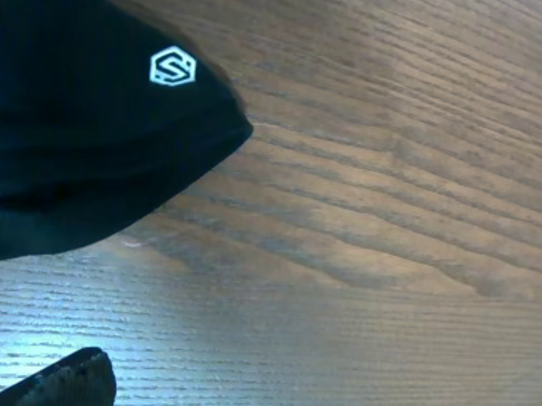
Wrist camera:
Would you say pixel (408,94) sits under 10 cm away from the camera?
No.
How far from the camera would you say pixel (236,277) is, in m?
0.221
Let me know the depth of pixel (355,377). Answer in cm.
24.2
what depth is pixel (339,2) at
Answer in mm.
228
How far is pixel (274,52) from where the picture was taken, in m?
0.221
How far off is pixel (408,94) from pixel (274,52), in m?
0.074
